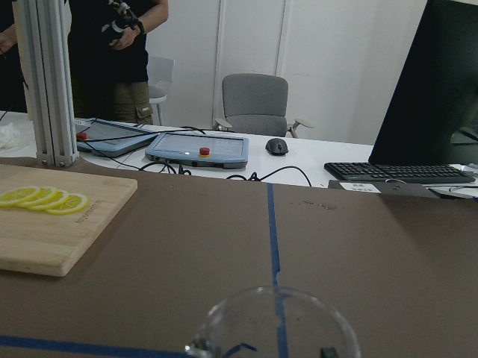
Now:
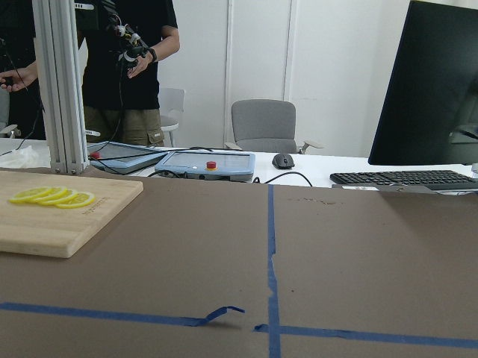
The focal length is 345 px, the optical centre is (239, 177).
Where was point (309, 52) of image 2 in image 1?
[305, 25]
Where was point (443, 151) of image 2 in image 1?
[443, 152]
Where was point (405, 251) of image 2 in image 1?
[410, 269]
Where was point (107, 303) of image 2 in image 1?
[109, 335]
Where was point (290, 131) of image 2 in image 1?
[281, 108]
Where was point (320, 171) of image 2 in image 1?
[314, 159]
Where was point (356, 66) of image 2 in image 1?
[352, 42]
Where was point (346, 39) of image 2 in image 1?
[344, 14]
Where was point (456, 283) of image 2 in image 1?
[461, 310]
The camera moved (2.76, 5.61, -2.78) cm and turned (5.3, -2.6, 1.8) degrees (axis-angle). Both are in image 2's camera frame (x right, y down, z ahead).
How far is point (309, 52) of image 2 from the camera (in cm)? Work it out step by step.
Match in image 1: (305, 25)
Lens distortion: small
Without the rotation = (305, 25) rotated by (-5.3, 2.6, -1.8) degrees = (315, 58)
Disparity in x = 315 - 309 = 6 px, too small to triangulate
Depth ≈ 238.4 cm
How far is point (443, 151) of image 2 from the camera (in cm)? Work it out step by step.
Match in image 1: (443, 152)
Lens distortion: small
Without the rotation = (443, 152) rotated by (-5.3, 2.6, -1.8) degrees = (464, 177)
Disparity in y = 177 - 151 = 26 px
Pixels from centre = 177 - 177 = 0 px
Depth = (focal length × move down - pixels from centre × move ahead) / disparity = (345 × 5.61 - 0 × (-2.78)) / 26 = (1935.45 - 0) / 26 = 1935.45 / 26 = 74.4 cm
